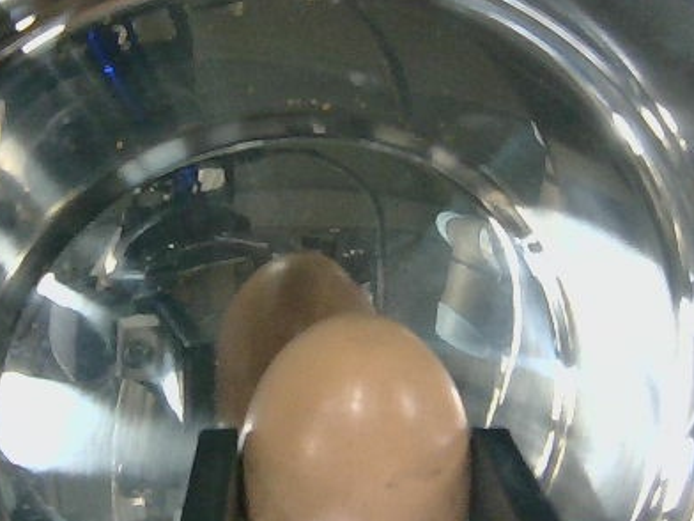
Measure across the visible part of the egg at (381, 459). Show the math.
Actual size ≈ 3.8 cm
Opposite edges: (243, 459), (468, 459)
Size in pixels = 468 - 243 = 225 px
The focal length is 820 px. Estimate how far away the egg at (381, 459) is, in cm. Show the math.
Depth = focal length · actual size / size in pixels = 820 · 3.8 / 225 = 13.8 cm
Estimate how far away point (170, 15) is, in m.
0.153
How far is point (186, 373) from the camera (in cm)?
18.4
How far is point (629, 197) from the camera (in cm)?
18.5
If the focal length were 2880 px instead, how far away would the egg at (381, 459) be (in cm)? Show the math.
Depth = focal length · actual size / size in pixels = 2880 · 3.8 / 225 = 48.6 cm
